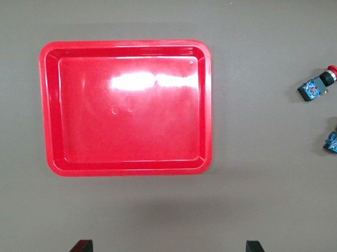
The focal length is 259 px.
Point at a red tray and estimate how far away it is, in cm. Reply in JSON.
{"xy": [125, 105], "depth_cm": 52.8}
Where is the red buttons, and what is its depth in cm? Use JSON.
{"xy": [319, 85], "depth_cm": 50.8}
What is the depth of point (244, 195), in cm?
55.9
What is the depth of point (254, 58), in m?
0.523
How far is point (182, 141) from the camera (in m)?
0.540
